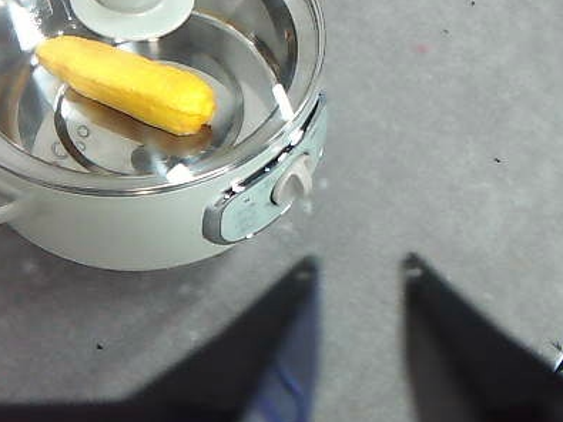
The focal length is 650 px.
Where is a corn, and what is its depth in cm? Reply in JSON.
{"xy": [167, 97], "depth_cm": 45.4}
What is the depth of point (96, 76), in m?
0.451
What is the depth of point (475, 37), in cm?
63.8
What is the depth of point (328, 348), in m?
0.464
